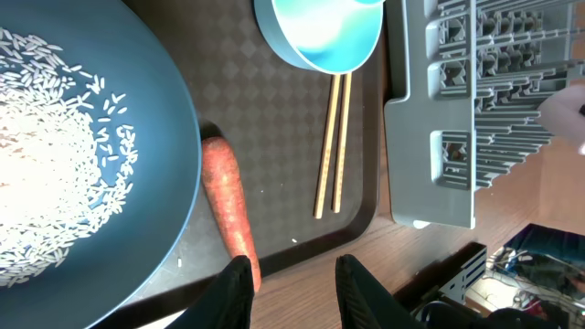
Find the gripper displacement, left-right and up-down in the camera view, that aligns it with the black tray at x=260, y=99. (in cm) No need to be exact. 3 left; 1 up
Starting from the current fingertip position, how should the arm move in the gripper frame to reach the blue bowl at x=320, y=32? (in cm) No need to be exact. 2 right; 6 up; 23 forward
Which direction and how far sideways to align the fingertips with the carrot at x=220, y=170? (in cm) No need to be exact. 5 left
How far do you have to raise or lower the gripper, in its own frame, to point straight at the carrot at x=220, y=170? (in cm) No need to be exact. 3 down
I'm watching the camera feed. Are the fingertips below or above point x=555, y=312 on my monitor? above
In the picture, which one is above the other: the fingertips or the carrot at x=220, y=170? the carrot at x=220, y=170
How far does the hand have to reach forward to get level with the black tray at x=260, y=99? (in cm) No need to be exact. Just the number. 19
